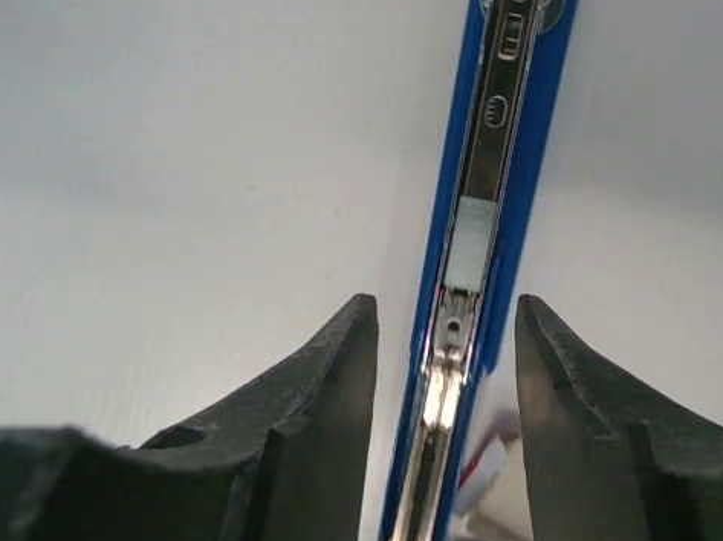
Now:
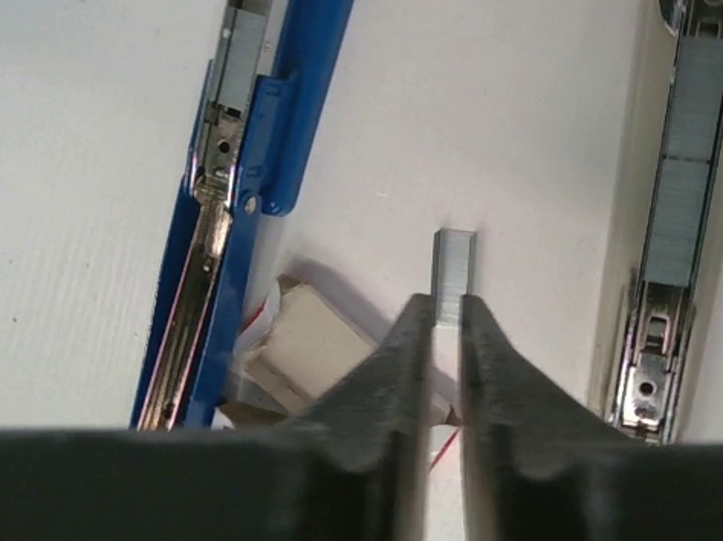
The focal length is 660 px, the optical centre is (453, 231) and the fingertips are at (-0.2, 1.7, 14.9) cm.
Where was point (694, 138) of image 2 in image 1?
out of view
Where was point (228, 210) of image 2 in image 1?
[461, 382]
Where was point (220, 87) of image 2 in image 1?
[445, 272]
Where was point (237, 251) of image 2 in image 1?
[464, 418]
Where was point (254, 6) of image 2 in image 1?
[477, 192]
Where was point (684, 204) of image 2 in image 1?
out of view
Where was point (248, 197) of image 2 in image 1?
[474, 367]
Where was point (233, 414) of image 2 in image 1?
out of view
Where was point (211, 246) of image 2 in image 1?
[438, 419]
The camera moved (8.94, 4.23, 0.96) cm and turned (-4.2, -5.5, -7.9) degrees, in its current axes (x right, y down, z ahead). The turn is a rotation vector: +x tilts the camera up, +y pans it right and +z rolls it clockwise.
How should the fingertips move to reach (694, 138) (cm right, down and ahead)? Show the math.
In image 1: out of view, so can't triangulate
Depth by eye ≈ 17.2 cm
Right of the camera = (x - centre x) * depth / focal length = (694 - 453) * 17.2 / 660 = 6.3 cm
Down from the camera = (y - centre y) * depth / focal length = (138 - 231) * 17.2 / 660 = -2.4 cm
From the fingertips = (right, down, depth) - fingertips = (6.3, -2.4, 17.2) - (-0.2, 1.7, 14.9) = (6.5, -4.1, 2.3) cm
Would closing now pinch that exact spot? no
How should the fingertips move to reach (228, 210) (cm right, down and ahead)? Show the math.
In image 1: (461, 382)
Lens distortion: small
Corrected for the turn = (461, 382) rotated by (4.2, 5.5, 7.9) degrees = (507, 336)
Parallax in x = 507 - 228 = 279 px
Pixels from centre = 507 - 453 = 54 px
Depth = (focal length * move right - pixels from centre * move ahead) / parallax = (660 * 8.94 - 54 * 0.96) / 279 = (5900.4 - 51.84) / 279 = 5848.56 / 279 = 21.0 cm
Right of the camera = (x - centre x) * depth / focal length = (228 - 453) * 21.0 / 660 = -7.2 cm
Down from the camera = (y - centre y) * depth / focal length = (210 - 231) * 21.0 / 660 = -0.7 cm
From the fingertips = (right, down, depth) - fingertips = (-7.2, -0.7, 21.0) - (-0.2, 1.7, 14.9) = (-7.0, -2.4, 6.1) cm
Would closing now pinch that exact spot? no
